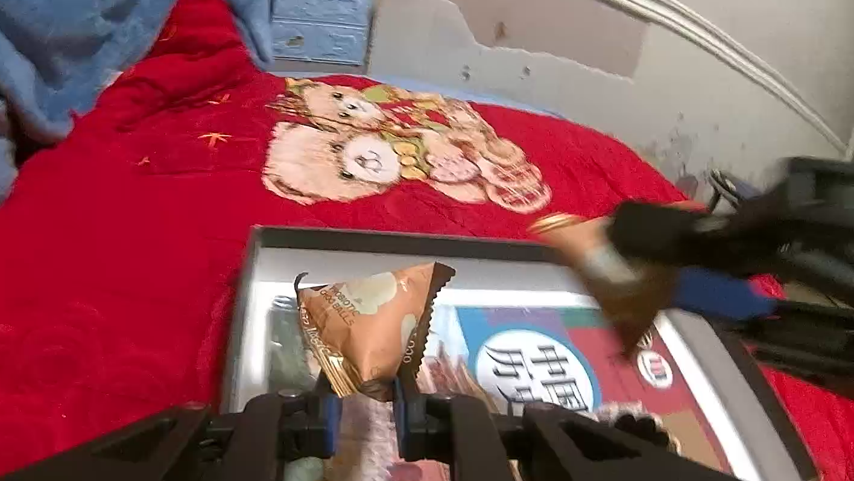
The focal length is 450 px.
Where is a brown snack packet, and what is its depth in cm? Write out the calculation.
Position in the image: (363, 329)
Edges: (374, 275), (385, 400)
Apparent size = √((385 - 374)² + (400 - 275)²) = 125 px
Actual size ≈ 4.1 cm
Depth = focal length × actual size / apparent size = 450 × 4.1 / 125 = 14.8 cm
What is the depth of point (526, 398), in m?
0.217
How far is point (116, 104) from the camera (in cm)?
40.1
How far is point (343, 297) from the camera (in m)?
0.147
